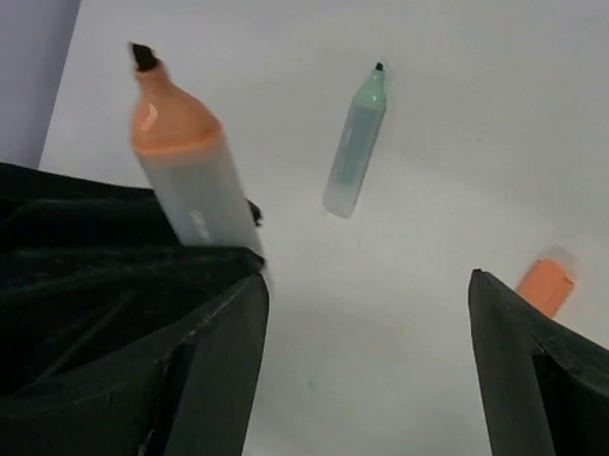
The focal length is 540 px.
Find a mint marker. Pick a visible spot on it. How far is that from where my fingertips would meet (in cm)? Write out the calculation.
Where the fingertips would meet: at (367, 285), depth ~ 14.9 cm
Mint marker: at (370, 101), depth ~ 35.3 cm
Forward = object depth - fingertip depth = 35.3 - 14.9 = 20.4 cm
Right of the fingertips ~ -0.5 cm
Down from the fingertips ~ -9.4 cm
Total distance = sqrt(forward**2 + right**2 + down**2) = sqrt(20.4**2 + (-0.5)**2 + (-9.4)**2) = 22.5 cm
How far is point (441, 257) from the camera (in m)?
0.329
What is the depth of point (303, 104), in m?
0.400
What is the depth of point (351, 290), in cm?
36.3
